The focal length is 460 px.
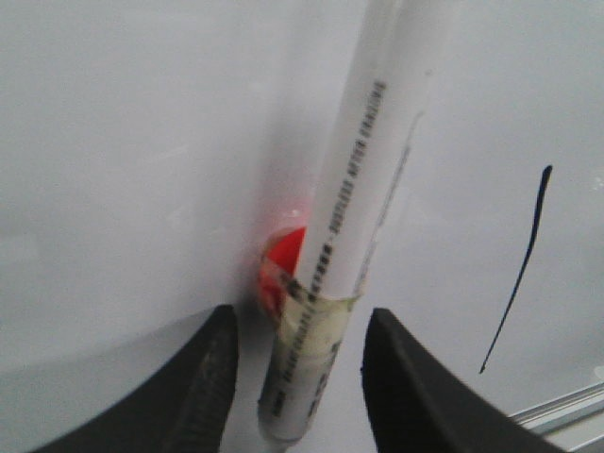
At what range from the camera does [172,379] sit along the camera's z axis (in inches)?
3.10

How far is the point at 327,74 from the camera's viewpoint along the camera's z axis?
10.7cm

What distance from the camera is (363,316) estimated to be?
149 mm

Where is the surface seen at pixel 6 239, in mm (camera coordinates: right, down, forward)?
(-60, 6, 95)

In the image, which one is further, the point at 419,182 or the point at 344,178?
the point at 419,182

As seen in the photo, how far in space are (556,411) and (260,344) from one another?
0.185 m

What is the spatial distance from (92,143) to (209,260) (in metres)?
0.039

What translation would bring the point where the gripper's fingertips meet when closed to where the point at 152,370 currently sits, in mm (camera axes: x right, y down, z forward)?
(-40, 11, 10)

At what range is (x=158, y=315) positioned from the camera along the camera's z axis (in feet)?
0.386

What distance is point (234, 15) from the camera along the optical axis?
3.70 inches

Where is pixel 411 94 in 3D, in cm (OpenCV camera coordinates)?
(1.8, -1.9, 7.8)

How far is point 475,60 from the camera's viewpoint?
0.393 feet

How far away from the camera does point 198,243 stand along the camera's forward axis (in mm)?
112

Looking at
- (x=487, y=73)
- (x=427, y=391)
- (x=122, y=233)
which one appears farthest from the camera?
(x=487, y=73)

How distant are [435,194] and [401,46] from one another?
7.0cm

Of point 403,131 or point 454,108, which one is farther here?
point 454,108

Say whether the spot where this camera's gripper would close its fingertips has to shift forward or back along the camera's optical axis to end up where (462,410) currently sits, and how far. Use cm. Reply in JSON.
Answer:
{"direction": "back", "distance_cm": 4.4}

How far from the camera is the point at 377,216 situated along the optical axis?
0.293 feet

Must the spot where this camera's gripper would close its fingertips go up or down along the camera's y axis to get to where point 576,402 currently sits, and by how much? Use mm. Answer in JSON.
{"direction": "down", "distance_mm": 69}

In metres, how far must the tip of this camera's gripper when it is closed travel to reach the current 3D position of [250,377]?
0.036

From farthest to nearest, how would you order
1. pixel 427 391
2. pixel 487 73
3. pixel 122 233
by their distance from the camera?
pixel 487 73 → pixel 122 233 → pixel 427 391

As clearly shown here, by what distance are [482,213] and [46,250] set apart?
0.121 metres

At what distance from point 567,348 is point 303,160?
17.2 cm

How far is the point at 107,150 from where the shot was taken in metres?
0.093

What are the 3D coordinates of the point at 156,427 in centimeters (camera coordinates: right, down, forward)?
(-2.0, 3.1, 6.6)

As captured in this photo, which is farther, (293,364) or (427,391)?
(293,364)
